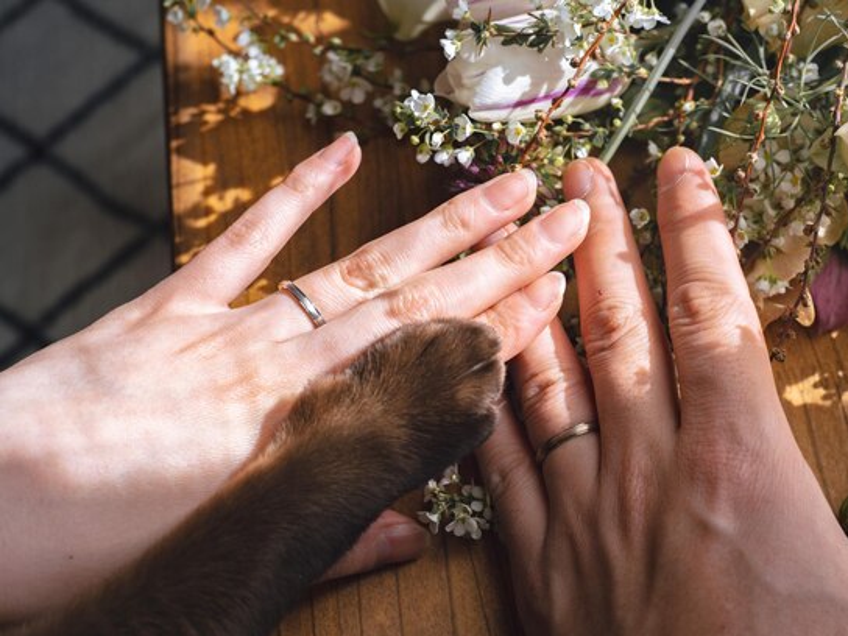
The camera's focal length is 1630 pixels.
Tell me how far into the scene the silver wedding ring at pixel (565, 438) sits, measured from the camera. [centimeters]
46.6 cm.
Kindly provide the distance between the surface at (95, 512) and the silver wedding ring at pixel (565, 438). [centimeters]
13.2 cm.
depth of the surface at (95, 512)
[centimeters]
43.9 cm.
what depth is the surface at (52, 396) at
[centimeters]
45.9 cm.
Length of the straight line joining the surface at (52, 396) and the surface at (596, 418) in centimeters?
15.5 cm.
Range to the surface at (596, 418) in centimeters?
47.1 cm.
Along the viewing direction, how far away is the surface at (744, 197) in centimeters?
45.2 cm.
